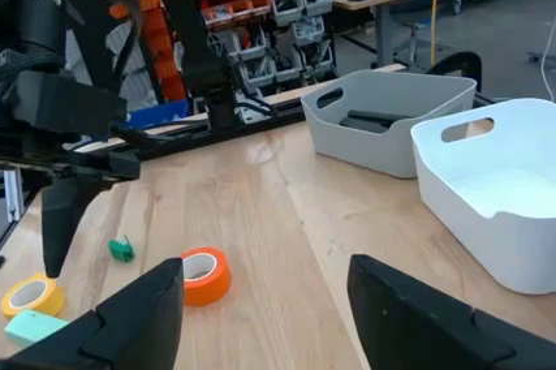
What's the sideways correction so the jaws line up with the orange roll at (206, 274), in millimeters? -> Just about 28 mm to the left.
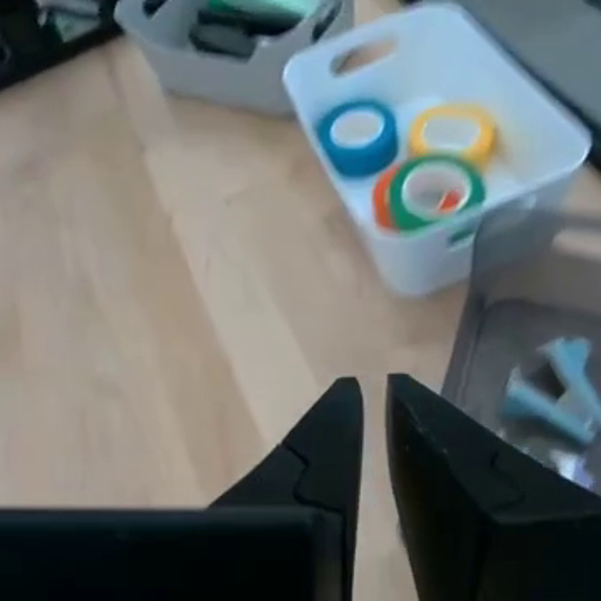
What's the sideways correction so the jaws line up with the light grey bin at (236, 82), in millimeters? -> Just about 82 mm to the left.
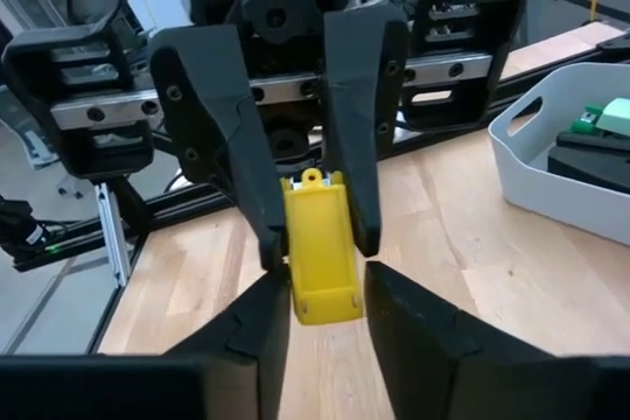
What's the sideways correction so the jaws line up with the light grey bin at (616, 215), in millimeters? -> Just about 240 mm to the right.
